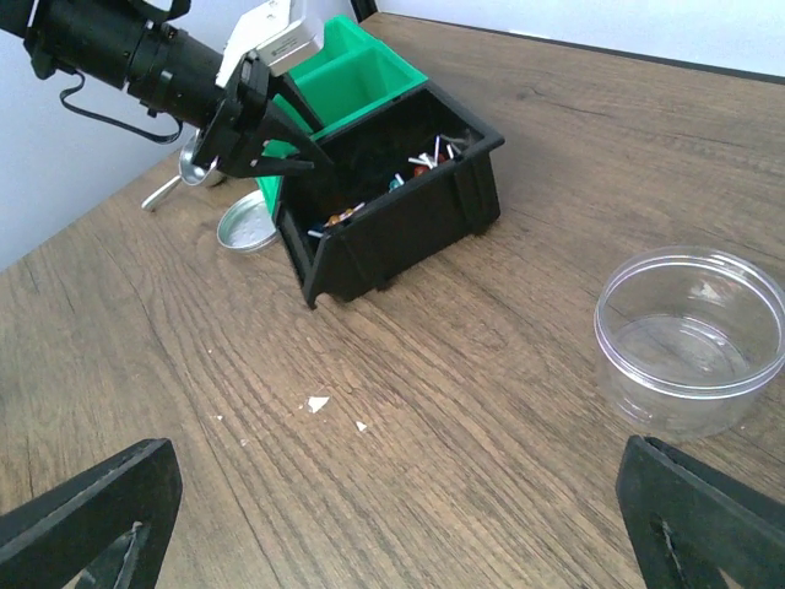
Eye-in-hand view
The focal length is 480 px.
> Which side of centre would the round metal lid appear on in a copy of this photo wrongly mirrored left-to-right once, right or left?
Right.
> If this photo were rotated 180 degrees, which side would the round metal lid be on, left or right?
Right.
